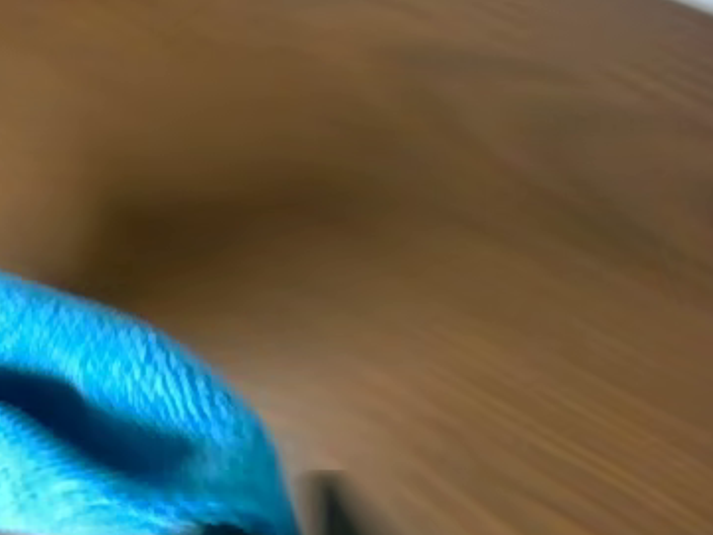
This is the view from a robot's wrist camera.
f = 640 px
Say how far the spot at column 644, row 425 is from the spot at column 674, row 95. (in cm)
19.2 centimetres.

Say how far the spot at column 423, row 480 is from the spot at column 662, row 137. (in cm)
24.3 centimetres.

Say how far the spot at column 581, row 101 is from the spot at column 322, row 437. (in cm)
25.4 centimetres.

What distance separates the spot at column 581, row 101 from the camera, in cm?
40.8 centimetres.

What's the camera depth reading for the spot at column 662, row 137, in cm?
40.0 centimetres.

